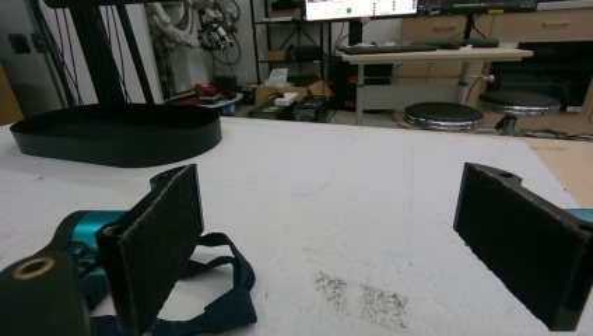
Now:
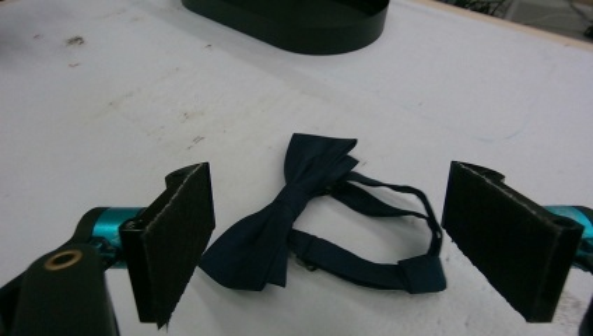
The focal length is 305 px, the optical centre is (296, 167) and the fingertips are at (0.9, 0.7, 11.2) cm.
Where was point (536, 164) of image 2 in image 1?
[343, 201]
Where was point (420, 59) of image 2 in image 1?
[250, 153]
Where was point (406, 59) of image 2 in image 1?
[238, 155]
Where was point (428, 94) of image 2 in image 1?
[255, 173]
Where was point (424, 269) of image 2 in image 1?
[226, 303]
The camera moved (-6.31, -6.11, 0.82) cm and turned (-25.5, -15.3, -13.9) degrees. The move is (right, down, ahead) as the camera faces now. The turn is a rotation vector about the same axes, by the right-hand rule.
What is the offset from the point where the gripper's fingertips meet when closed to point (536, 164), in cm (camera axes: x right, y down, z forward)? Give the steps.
In image 1: (343, 201)
Lens distortion: small
With the camera's turn undone = (343, 201) rotated by (25.5, 15.3, 13.9) degrees = (444, 82)
Shift in x = 444 - 536 = -92 px
Pixels from centre = 444 - 296 = 148 px
Depth = (focal length * move right - pixels from centre * move ahead) / shift = (305 * (-6.31) - 148 * 0.82) / (-92) = (-1924.55 - 121.36) / (-92) = -2045.91 / (-92) = 22.2 cm
Right of the camera: about 17.7 cm
Down from the camera: about -0.2 cm
Offset = (right, down, depth) - fingertips = (17.7, -0.2, 22.2) - (0.9, 0.7, 11.2) = (16.8, -0.9, 11.0) cm
Is that point where the fingertips would close? no
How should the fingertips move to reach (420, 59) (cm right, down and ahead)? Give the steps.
In image 1: (250, 153)
Lens distortion: small
With the camera's turn undone = (250, 153) rotated by (25.5, 15.3, 13.9) degrees = (356, 3)
Shift in x = 356 - 420 = -64 px
Pixels from centre = 356 - 296 = 60 px
Depth = (focal length * move right - pixels from centre * move ahead) / shift = (305 * (-6.31) - 60 * 0.82) / (-64) = (-1924.55 - 49.2) / (-64) = -1973.75 / (-64) = 30.8 cm
Right of the camera = (x - centre x) * depth / focal length = (420 - 296) * 30.8 / 305 = 12.5 cm
Down from the camera = (y - centre y) * depth / focal length = (59 - 167) * 30.8 / 305 = -10.9 cm
Offset = (right, down, depth) - fingertips = (12.5, -10.9, 30.8) - (0.9, 0.7, 11.2) = (11.6, -11.6, 19.6) cm
Is that point where the fingertips would close? no
